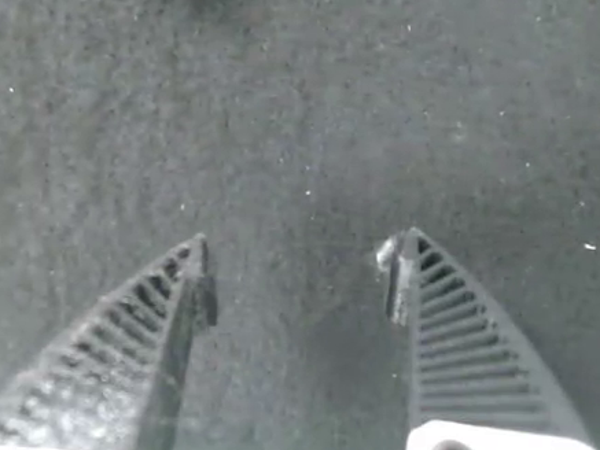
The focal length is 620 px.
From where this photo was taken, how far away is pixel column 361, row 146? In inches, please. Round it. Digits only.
6

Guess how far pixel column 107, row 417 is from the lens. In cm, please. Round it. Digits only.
9

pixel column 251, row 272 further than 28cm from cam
no

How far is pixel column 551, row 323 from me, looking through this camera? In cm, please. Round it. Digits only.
15

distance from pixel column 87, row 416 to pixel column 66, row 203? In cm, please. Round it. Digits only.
9

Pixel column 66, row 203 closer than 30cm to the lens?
yes

